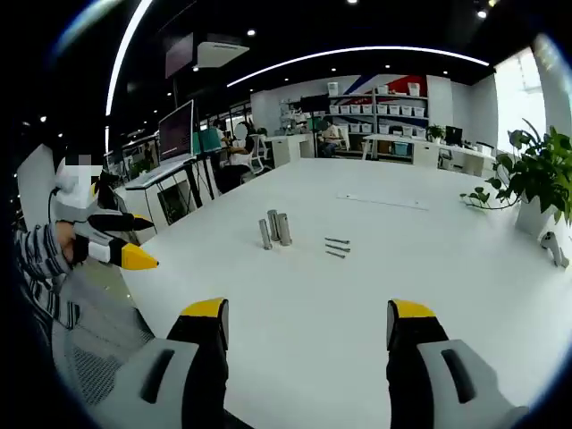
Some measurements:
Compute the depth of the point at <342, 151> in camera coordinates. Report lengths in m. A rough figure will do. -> approximately 4.44 meters
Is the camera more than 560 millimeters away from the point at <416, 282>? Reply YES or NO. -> NO
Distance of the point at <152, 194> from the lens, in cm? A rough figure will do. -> approximately 157 centimeters
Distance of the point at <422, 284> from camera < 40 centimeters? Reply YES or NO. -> YES
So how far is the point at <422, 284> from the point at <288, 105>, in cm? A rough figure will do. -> approximately 592 centimeters
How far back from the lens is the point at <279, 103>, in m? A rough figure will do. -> approximately 5.11 meters
